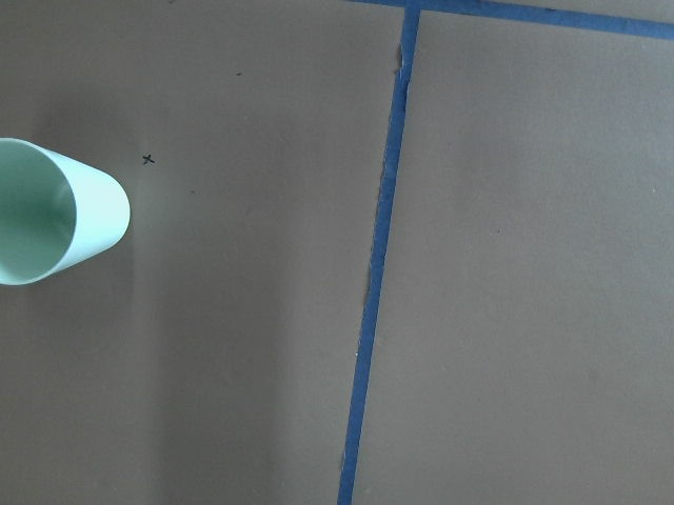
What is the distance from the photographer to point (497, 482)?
0.344 metres

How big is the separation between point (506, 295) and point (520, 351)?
0.135 ft

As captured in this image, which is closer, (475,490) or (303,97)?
(303,97)

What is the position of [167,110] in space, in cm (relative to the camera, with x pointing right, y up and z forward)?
(-11.4, 9.4, 32.7)

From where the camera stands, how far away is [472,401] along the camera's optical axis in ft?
1.114

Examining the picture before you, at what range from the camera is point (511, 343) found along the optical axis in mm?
335

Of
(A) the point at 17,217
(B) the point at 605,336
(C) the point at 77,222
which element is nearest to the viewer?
(C) the point at 77,222

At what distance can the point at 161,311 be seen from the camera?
340 mm

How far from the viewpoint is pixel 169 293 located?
339 millimetres

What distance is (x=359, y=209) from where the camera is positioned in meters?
0.330

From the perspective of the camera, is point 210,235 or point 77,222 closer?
point 77,222

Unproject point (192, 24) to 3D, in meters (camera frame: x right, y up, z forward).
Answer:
(-0.097, 0.150, 0.322)

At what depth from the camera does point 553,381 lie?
337 mm

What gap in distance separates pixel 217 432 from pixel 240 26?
280 millimetres

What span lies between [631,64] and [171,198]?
12.49 inches

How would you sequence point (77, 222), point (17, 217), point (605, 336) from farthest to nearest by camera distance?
1. point (605, 336)
2. point (17, 217)
3. point (77, 222)

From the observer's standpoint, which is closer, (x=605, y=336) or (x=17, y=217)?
(x=17, y=217)

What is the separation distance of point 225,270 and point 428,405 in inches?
6.67

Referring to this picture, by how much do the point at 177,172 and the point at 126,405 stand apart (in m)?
0.170

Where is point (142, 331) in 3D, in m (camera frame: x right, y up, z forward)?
(-0.137, -0.057, 0.342)

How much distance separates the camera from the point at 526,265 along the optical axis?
1.082 feet

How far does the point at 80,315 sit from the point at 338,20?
10.55 inches

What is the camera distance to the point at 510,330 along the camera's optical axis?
1.097ft
